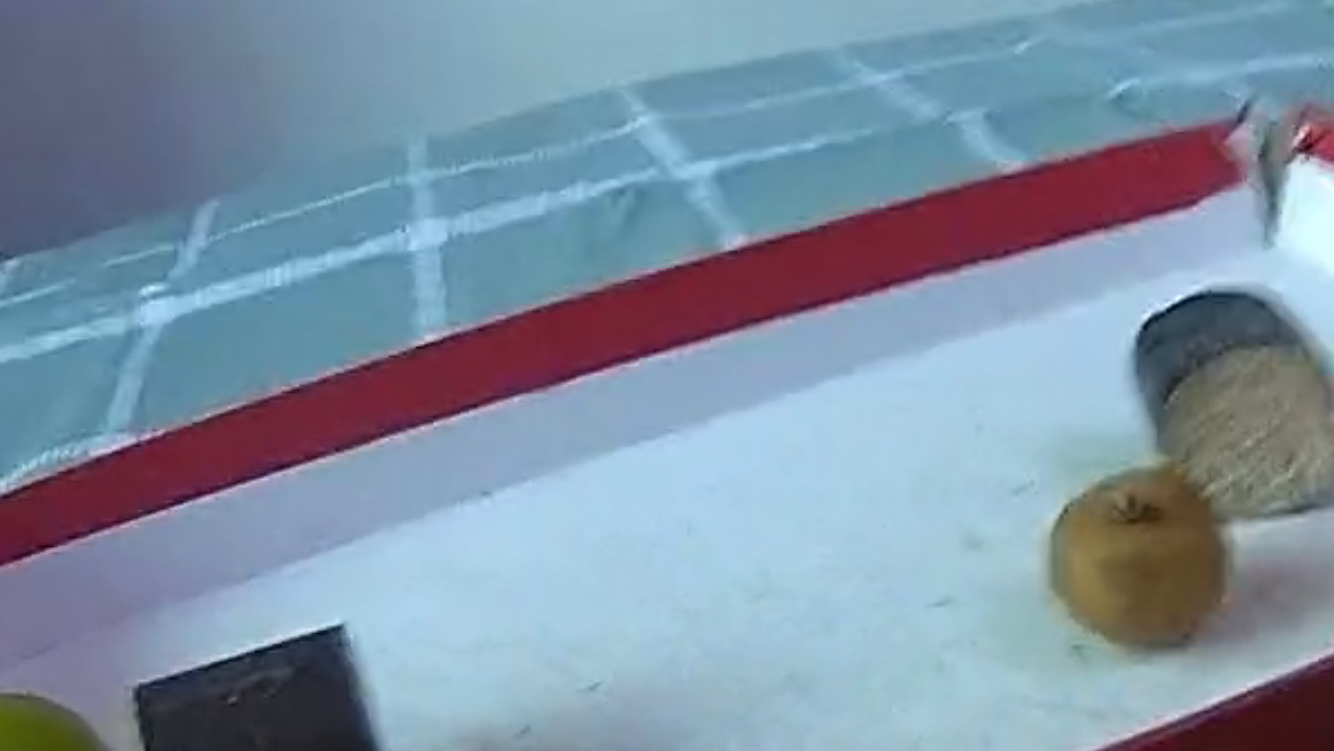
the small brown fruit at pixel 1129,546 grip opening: 0.03 m
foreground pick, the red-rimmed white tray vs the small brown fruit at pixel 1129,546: the small brown fruit
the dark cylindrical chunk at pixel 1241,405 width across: 0.03 m
